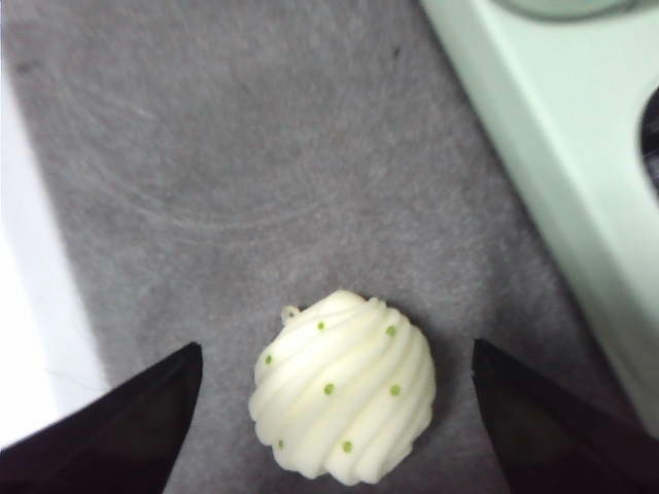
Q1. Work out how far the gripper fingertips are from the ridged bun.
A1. 0.4 in

